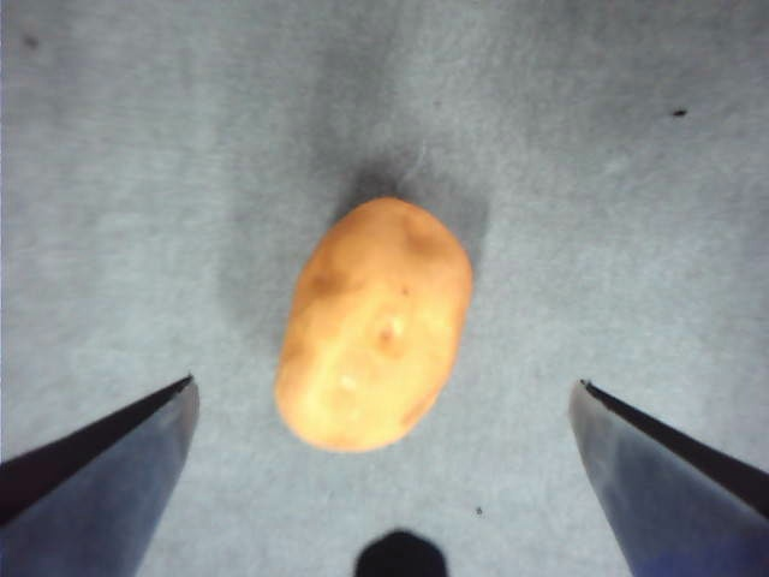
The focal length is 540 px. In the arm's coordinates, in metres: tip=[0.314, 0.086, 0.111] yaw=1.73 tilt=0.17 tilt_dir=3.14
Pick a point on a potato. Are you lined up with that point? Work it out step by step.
Potato: pixel (374, 323)
Spot straight below the gripper: (389, 338)
Error right in the image ≈ -0.005 m
Error up in the image ≈ 0.005 m
Image right, in the arm's axes = (cos(yaw), sin(yaw)) = (cos(1.73), sin(1.73)) = (-0.159, 0.987)
Image up, in the arm's axes = (-sin(yaw), cos(yaw)) = (-0.987, -0.159)
Move = error right * image right + error up * image up = -0.005 * (-0.159, 0.987) + 0.005 * (-0.987, -0.159) = (-0.004, -0.006) m
Target = tip + move = (0.314, 0.086) + (-0.004, -0.006) = (0.310, 0.080) m
Distance to move = sqrt((-0.004)^2 + (-0.006)^2) = 0.007 m
Lined up (within 0.02 m)? 0.007 < 0.02, so yes
